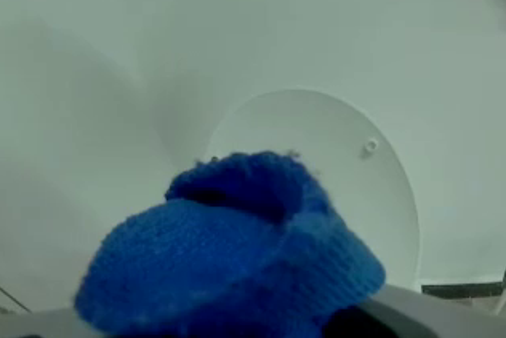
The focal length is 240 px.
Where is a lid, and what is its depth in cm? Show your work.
Position in the image: (330, 167)
Edges: (243, 104), (418, 228)
Size in the image = √((418 − 243)² + (228 − 104)²) = 214 px
Physical size ≈ 30.0 cm
Distance = focal length × physical size / size in the image = 240 × 30.0 / 214 = 33.6 cm
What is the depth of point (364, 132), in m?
0.296
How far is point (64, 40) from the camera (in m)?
0.499
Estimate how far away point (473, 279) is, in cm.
61.7
